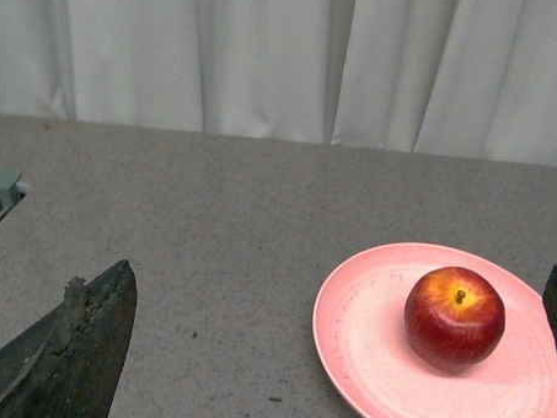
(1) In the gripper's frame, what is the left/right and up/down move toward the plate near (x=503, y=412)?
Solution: right 15.9cm; down 27.9cm
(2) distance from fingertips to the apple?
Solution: about 31.7cm
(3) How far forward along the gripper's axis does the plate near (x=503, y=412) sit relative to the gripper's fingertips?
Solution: about 16.7cm
